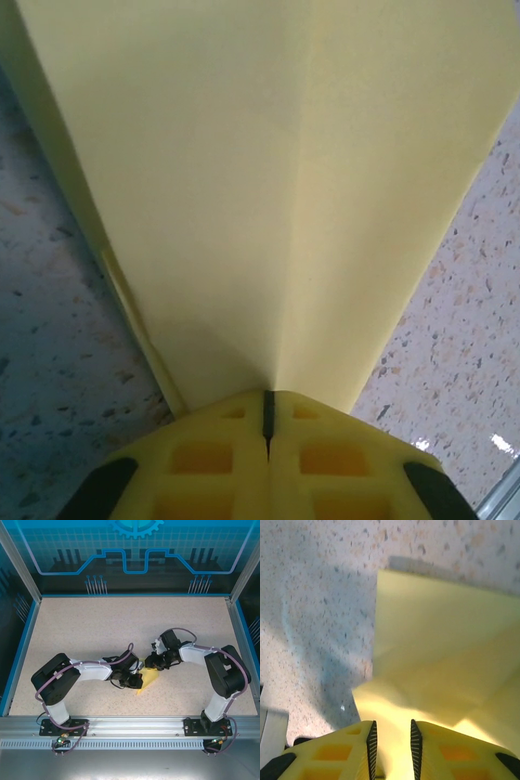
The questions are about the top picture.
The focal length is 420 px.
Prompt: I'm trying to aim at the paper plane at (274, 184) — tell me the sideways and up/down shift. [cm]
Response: Right by 0.1 cm, up by 4.9 cm

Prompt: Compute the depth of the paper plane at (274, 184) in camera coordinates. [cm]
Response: 7.9 cm

